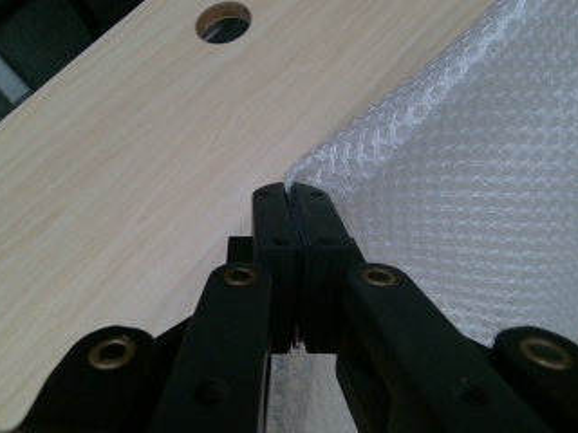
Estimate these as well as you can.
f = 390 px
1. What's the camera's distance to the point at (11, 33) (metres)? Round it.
1.34
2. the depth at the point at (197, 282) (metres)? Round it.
0.25
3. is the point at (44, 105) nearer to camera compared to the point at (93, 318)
no
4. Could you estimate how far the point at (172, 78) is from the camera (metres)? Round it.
0.32
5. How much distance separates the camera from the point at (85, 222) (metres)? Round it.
0.27
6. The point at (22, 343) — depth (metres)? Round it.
0.24
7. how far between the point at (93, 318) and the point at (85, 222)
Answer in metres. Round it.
0.07
